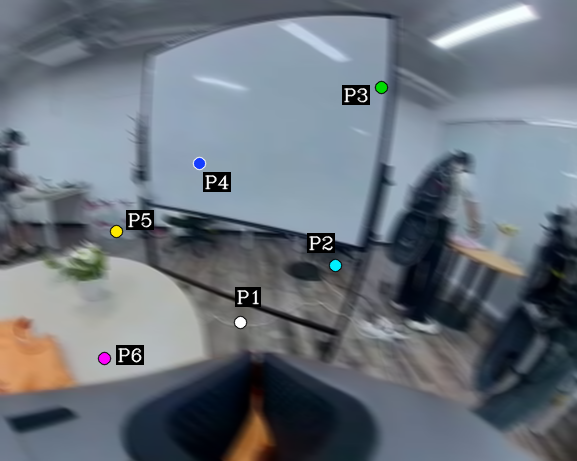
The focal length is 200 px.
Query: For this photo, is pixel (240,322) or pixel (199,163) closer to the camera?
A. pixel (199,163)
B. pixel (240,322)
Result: A
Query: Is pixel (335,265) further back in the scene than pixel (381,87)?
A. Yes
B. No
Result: A
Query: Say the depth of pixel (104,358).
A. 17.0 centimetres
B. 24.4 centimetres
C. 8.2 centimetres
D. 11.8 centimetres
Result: B
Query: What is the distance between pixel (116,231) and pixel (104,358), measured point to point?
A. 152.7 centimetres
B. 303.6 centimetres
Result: B
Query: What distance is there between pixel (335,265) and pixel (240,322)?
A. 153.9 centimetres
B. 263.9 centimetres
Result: A
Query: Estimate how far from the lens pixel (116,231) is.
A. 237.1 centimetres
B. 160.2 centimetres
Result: A
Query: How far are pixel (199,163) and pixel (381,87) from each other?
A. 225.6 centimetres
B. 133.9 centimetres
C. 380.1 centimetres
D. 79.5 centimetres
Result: D
